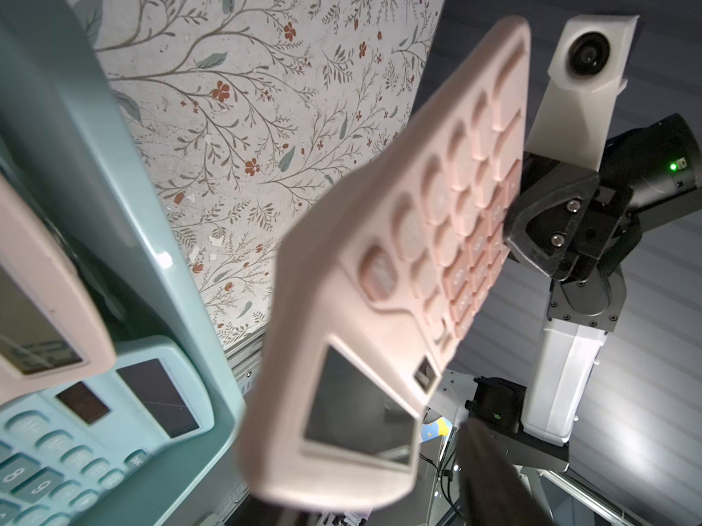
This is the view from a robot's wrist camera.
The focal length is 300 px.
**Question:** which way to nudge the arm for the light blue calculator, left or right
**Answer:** Left.

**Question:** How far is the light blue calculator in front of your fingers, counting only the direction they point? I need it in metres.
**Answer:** Approx. 0.033m.

